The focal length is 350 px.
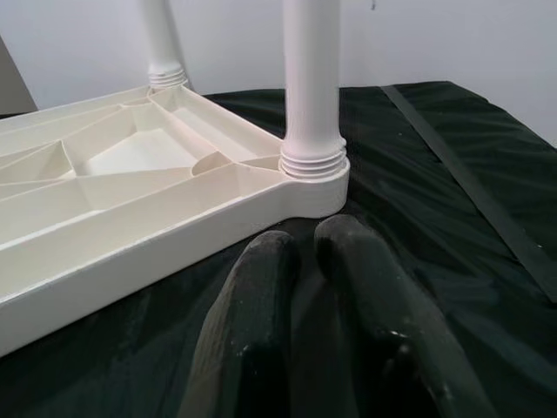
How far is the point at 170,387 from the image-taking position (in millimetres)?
146

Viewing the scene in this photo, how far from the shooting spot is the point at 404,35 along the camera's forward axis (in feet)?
1.425

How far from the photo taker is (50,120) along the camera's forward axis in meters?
0.355

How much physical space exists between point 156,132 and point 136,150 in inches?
1.57

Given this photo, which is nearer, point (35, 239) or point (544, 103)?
point (35, 239)

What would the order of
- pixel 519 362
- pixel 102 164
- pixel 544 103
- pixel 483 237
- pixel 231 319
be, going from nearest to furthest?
pixel 231 319, pixel 519 362, pixel 483 237, pixel 102 164, pixel 544 103

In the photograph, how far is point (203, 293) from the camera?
0.185 m

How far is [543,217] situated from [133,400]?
0.260m

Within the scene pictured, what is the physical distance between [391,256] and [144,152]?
30.6cm

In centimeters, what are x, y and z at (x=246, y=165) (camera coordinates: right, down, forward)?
(-2.1, -2.5, 23.6)

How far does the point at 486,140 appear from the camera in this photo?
32.7cm

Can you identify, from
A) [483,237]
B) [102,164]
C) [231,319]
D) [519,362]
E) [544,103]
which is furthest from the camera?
[544,103]

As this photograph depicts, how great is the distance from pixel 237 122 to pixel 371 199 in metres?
0.130

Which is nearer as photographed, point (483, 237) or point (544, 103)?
point (483, 237)

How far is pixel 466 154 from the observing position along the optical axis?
0.309 metres

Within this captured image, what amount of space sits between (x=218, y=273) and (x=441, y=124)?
29.5 cm

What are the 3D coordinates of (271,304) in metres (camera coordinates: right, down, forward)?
(-0.001, 0.018, 0.063)

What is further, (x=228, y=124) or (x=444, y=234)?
(x=228, y=124)

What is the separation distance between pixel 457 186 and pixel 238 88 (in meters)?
0.316

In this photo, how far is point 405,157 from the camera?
31.1cm

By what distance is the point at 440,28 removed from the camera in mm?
427

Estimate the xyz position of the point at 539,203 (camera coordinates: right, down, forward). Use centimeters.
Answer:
(18.2, 0.0, 24.5)

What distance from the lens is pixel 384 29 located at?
43.2 cm
